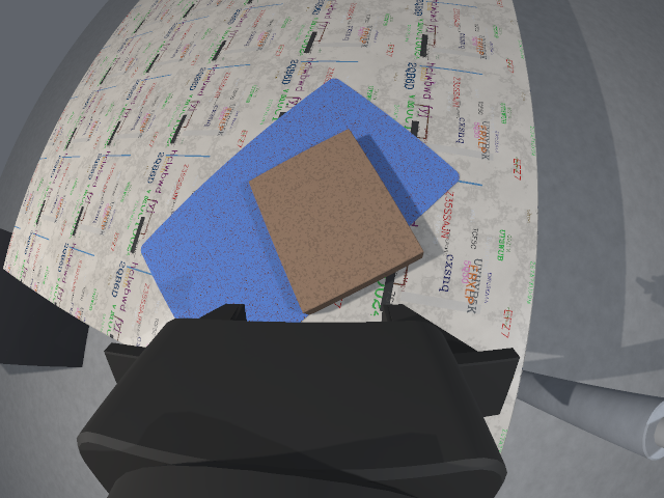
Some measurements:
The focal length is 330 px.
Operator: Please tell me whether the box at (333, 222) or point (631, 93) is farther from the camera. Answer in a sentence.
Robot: The more distant is point (631, 93).
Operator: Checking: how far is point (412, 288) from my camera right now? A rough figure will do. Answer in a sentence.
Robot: The depth is 390 millimetres.
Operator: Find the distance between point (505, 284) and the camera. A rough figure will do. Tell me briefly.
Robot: Looks like 366 millimetres.
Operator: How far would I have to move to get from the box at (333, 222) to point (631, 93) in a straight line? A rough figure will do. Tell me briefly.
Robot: ~2257 millimetres
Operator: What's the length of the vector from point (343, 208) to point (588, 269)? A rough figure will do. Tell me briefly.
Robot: ~1351 millimetres
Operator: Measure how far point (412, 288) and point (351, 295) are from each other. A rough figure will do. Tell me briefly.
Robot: Looks like 75 millimetres.
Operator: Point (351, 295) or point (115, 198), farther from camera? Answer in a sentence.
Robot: Point (115, 198) is deeper.
